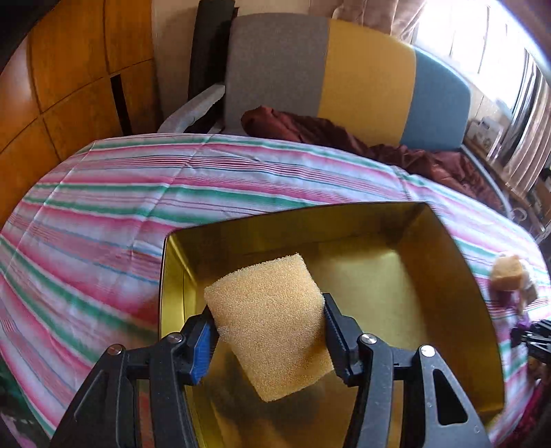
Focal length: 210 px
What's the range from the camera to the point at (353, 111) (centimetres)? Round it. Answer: roughly 67cm
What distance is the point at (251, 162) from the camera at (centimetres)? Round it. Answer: roughly 29cm
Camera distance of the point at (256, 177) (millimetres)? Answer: roughly 270mm
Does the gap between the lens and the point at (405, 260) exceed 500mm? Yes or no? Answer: no
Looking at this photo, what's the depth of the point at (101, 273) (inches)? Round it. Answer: roughly 7in
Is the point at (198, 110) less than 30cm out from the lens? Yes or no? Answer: no
